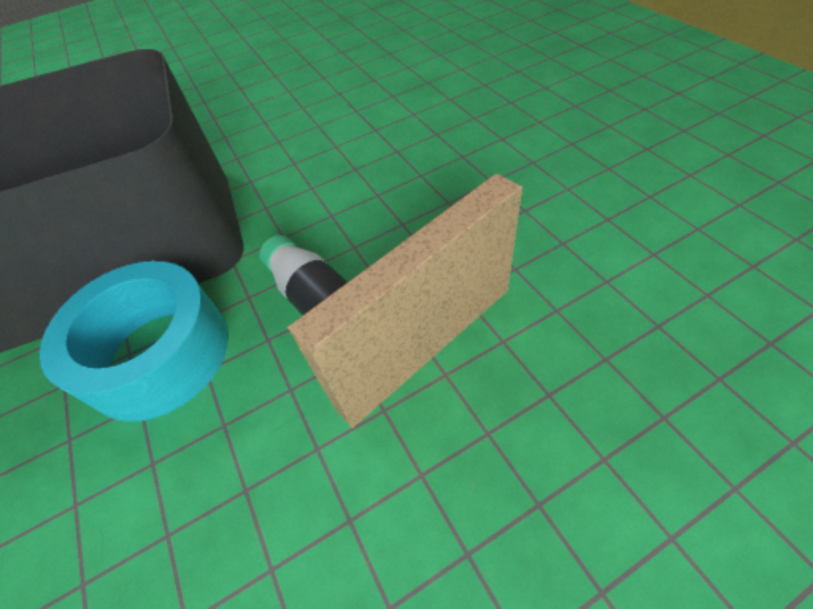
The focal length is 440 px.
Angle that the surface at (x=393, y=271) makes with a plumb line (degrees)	89
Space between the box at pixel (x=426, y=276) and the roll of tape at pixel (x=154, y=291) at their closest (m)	0.100
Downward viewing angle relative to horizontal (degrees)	54
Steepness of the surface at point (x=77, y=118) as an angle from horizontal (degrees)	90
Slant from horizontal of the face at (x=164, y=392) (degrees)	90
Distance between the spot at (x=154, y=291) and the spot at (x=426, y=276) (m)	0.229
